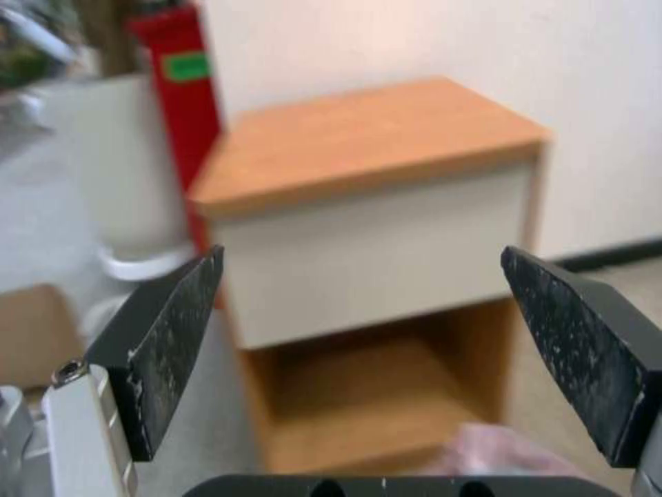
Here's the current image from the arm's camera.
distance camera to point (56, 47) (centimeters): 304
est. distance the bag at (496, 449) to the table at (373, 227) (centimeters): 20
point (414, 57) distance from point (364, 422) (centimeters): 51
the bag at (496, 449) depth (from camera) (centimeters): 27
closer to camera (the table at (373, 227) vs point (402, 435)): table at (373, 227)
